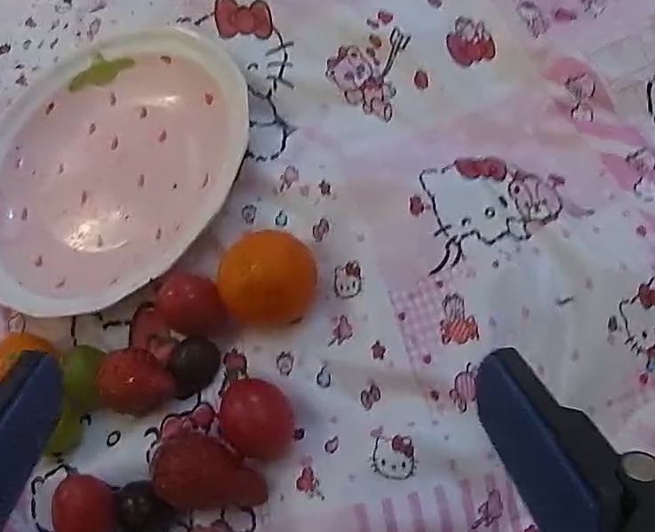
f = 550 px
the point at (211, 520) distance from viewpoint	21 centimeters
the point at (632, 518) distance from viewpoint	6 centimeters
the point at (328, 465) distance from viewpoint	21 centimeters
the point at (280, 285) distance from viewpoint	23 centimeters
